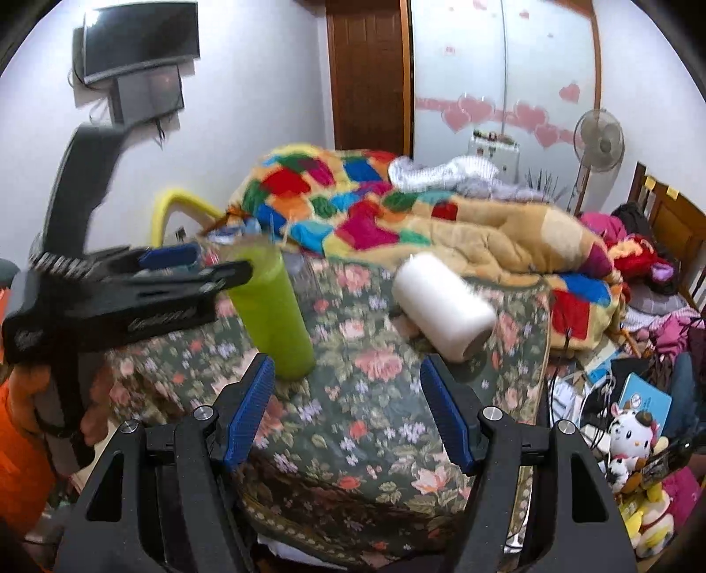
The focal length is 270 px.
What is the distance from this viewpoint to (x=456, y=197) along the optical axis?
2.516 ft

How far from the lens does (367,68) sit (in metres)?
2.04

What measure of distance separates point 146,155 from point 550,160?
2649 millimetres

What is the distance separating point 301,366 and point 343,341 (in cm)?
7.5

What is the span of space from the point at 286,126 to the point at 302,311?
2.25 metres

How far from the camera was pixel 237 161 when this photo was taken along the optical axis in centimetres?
164.8

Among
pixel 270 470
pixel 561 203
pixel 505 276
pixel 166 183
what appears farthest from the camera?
pixel 561 203

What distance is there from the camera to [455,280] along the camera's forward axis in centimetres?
31.9

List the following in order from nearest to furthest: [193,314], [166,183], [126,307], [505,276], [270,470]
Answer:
[126,307] → [193,314] → [270,470] → [505,276] → [166,183]

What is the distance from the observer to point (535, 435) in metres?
0.06

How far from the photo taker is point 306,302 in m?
0.39

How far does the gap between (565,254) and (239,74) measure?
81.75 inches

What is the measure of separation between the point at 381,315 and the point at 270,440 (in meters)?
0.23

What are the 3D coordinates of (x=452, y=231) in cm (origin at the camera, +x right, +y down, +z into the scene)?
(29.2, -16.3, 68.5)

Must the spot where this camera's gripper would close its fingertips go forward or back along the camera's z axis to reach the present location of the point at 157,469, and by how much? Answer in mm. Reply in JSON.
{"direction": "back", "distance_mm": 75}

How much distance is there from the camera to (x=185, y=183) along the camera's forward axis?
4.279ft

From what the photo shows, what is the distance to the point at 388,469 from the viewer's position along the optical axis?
0.24m

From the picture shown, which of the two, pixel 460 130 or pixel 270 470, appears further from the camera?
pixel 460 130

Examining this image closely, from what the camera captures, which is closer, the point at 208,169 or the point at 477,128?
the point at 208,169

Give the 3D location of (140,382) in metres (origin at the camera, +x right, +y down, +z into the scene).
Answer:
(-0.351, 0.157, 0.353)

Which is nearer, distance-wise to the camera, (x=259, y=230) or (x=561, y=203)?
(x=259, y=230)

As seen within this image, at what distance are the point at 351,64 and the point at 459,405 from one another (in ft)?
10.07

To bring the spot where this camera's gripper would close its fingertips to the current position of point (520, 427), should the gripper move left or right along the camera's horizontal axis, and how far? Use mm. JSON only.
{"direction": "right", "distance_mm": 53}

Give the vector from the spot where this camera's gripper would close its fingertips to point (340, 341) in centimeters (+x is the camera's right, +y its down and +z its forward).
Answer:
(-0.6, 3.1, 23.9)

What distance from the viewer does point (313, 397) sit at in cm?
31.0

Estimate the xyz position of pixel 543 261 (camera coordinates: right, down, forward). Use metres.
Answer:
(0.500, -0.075, 0.548)

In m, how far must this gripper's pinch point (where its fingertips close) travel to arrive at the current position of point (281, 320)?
0.14
